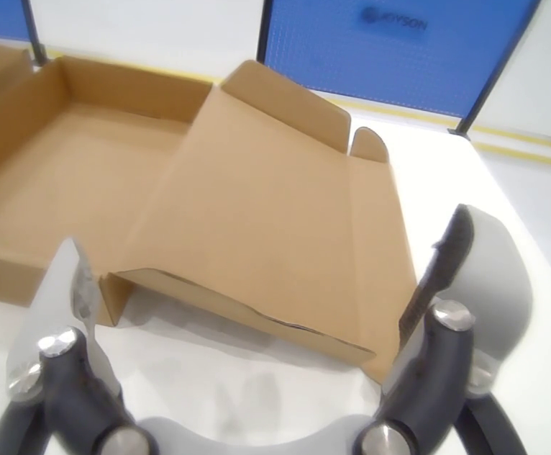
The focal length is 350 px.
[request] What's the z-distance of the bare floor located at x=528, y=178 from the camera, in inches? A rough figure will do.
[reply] Around 93 in.
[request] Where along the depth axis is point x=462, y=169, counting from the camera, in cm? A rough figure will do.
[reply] Around 54 cm.
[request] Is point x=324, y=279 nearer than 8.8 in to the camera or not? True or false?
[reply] False.
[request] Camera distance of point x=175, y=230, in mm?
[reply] Around 275 mm.
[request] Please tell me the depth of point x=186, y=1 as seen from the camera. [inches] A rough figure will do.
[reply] Around 79 in.
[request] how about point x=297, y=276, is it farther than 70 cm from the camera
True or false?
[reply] False.
